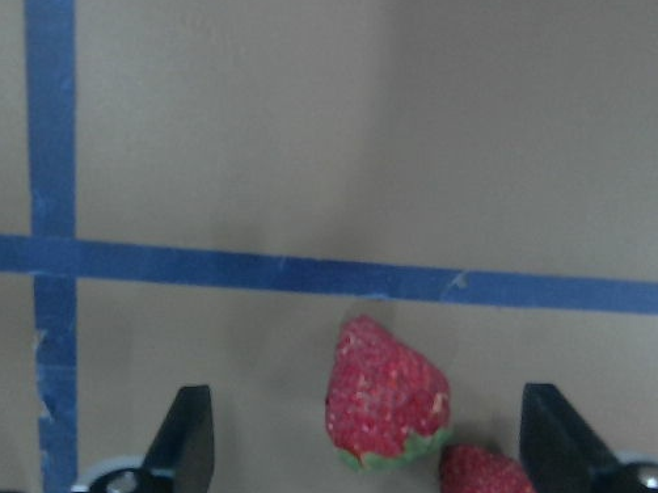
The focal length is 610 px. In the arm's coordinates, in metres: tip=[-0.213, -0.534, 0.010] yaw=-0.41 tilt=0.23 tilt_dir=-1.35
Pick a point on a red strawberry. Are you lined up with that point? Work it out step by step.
Red strawberry: pixel (388, 395)
Going straight down, the gripper lands at: (366, 411)
Error right in the image ≈ 0.003 m
Error up in the image ≈ 0.014 m
Image right, in the arm's axes = (cos(yaw), sin(yaw)) = (cos(-0.41), sin(-0.41)) = (0.917, -0.399)
Image up, in the arm's axes = (-sin(yaw), cos(yaw)) = (0.399, 0.917)
Move = error right × image right + error up × image up = 0.003 × (0.917, -0.399) + 0.014 × (0.399, 0.917) = (0.008, 0.012) m
Goal = tip + move = (-0.213, -0.534) + (0.008, 0.012) = (-0.205, -0.522) m
Distance to move = √(0.008² + 0.012²) = 0.014 m
Lined up (within 0.02 m)? 0.014 < 0.02, so yes
